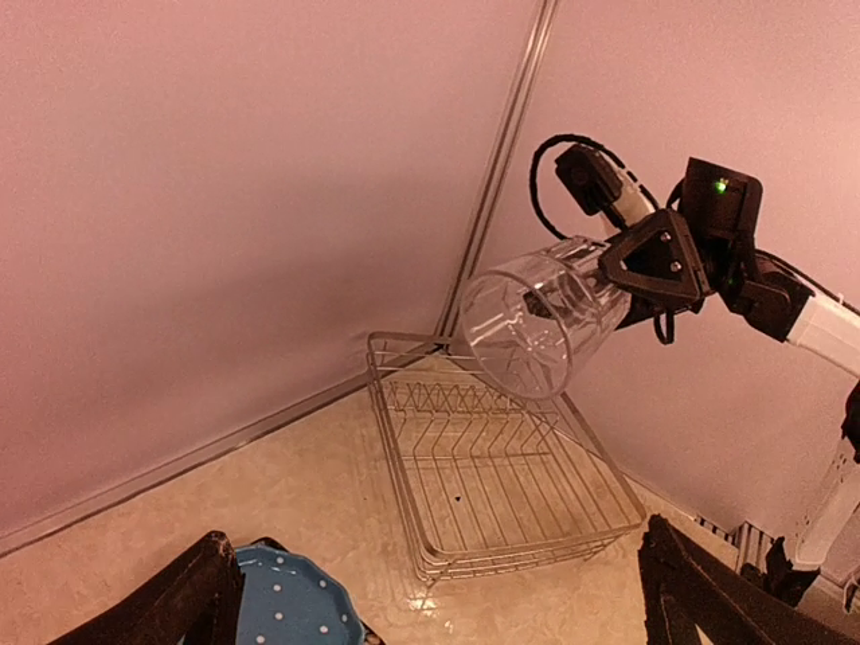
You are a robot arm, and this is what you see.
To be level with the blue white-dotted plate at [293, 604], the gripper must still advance 17.3 cm.
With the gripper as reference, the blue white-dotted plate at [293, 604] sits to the left.
